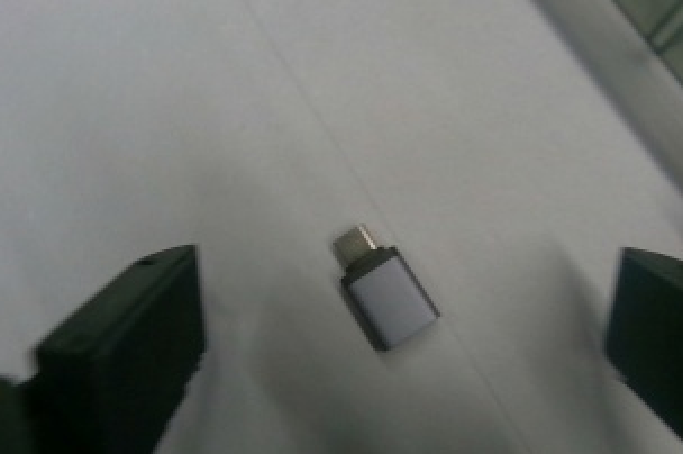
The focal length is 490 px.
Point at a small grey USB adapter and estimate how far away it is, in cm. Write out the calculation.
Position in the image: (389, 300)
Opposite edges: (344, 234), (410, 333)
Span in pixels = sqrt((410 - 344)**2 + (333 - 234)**2) = 119 px
Real span ~ 2.7 cm
Distance from the camera = focal length * real span / span in pixels = 490 * 2.7 / 119 = 11.1 cm
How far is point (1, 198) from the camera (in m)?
0.122
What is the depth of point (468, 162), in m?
0.115
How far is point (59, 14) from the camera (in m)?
0.129
